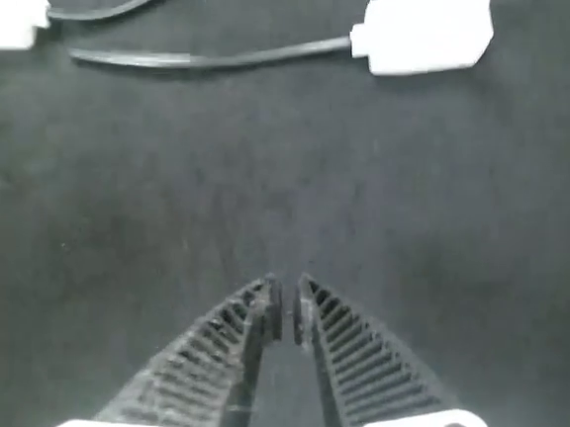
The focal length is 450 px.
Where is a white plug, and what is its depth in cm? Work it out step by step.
Pixel: (408, 37)
Edge pixels: (350, 37), (491, 37)
Size in the image = 491 - 350 = 141 px
True size: about 5.9 cm
Distance = focal length * true size / size in the image = 450 * 5.9 / 141 = 18.8 cm
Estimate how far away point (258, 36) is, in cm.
20.8
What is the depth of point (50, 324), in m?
0.19
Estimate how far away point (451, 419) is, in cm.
7.9
